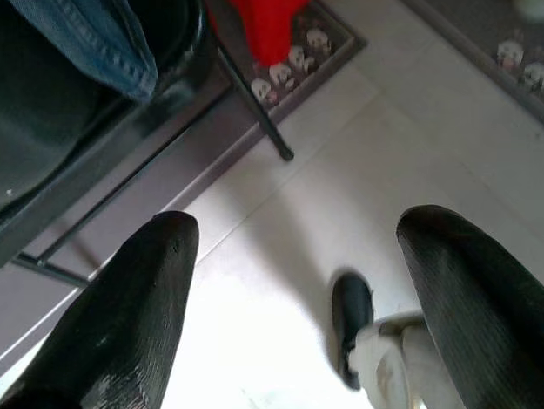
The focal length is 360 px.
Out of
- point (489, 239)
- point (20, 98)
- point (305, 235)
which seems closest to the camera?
point (489, 239)

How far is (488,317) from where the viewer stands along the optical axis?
0.062m

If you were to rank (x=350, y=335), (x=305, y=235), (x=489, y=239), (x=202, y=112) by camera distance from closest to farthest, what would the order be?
1. (x=489, y=239)
2. (x=202, y=112)
3. (x=350, y=335)
4. (x=305, y=235)

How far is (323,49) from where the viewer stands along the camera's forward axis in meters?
0.668

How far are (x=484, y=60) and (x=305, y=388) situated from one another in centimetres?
66.8

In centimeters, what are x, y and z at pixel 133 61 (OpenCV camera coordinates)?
(-9.4, -9.7, 24.0)

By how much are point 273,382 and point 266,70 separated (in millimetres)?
561

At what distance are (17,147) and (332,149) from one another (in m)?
0.500

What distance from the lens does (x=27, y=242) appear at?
302mm

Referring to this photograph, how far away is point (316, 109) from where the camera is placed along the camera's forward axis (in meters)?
0.654

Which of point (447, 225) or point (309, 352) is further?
point (309, 352)

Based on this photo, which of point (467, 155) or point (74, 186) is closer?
point (74, 186)

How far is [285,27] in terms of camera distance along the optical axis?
1.966 feet

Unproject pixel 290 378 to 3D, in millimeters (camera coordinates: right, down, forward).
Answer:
(31, 295, 602)

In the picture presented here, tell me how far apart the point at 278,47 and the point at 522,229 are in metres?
0.531

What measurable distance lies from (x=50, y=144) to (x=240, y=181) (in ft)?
1.360

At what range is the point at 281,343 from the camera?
0.612 meters

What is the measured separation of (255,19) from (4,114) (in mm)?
451

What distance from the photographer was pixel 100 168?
0.293 m

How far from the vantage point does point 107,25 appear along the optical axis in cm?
22.5

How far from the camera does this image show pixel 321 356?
0.603 metres

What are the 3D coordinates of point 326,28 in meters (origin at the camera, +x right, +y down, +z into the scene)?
(0.105, -0.337, 0.673)

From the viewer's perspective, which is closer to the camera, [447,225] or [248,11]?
[447,225]
